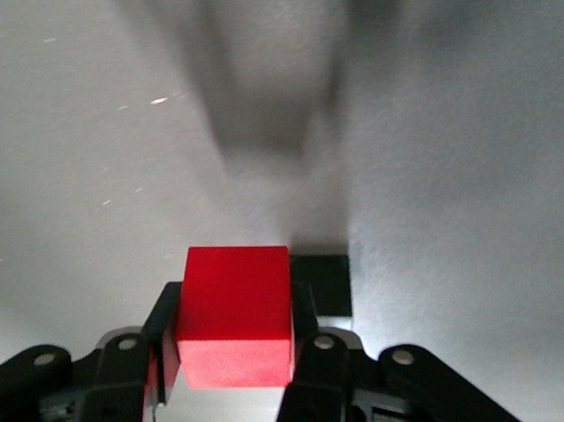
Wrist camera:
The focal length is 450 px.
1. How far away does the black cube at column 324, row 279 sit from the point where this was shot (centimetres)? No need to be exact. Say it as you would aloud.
Twenty-three centimetres
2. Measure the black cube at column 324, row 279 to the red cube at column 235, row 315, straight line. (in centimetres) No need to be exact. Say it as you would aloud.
Ten centimetres
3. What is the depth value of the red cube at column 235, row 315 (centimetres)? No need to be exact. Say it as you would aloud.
Fourteen centimetres
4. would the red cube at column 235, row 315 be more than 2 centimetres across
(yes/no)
Yes
